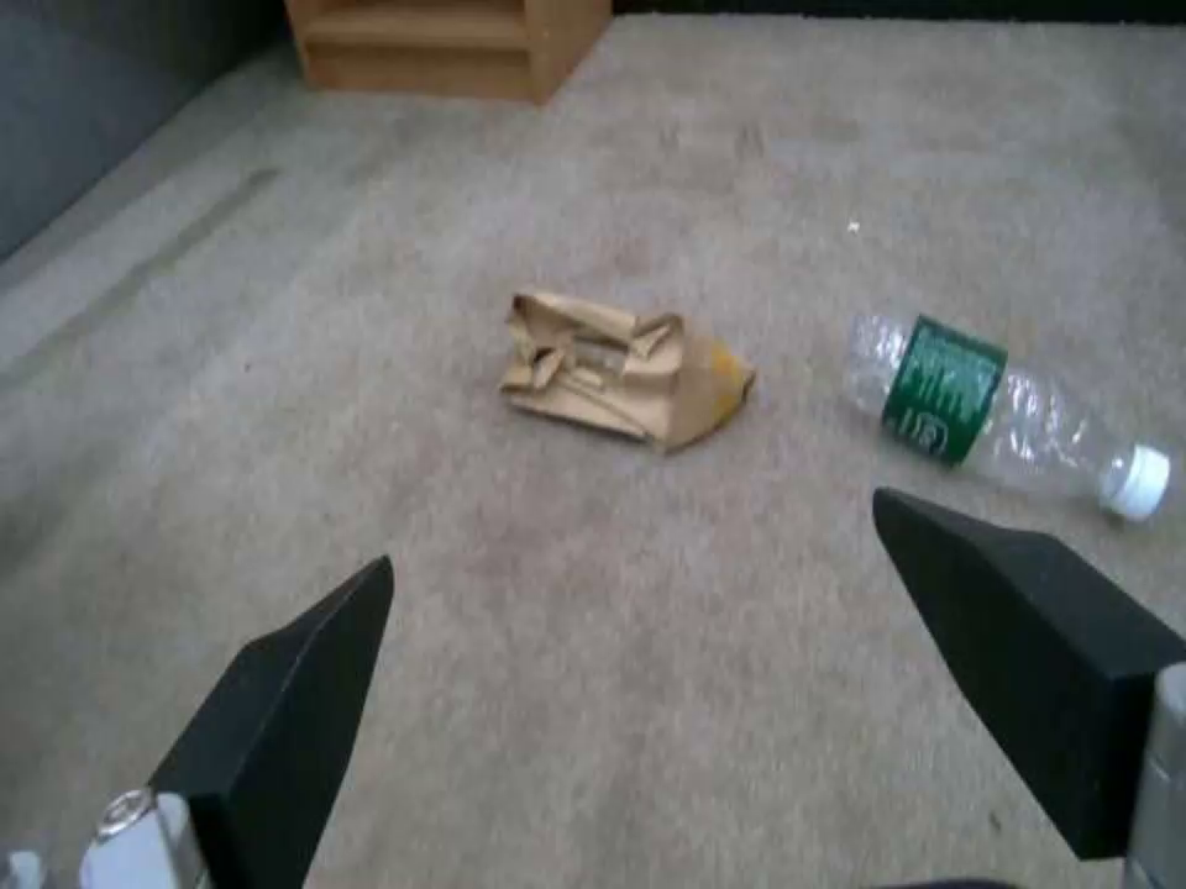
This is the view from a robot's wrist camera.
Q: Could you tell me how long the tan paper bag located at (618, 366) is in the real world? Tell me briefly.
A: 165 mm, roughly.
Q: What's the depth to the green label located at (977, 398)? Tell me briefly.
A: The camera is 349 mm from the green label located at (977, 398).
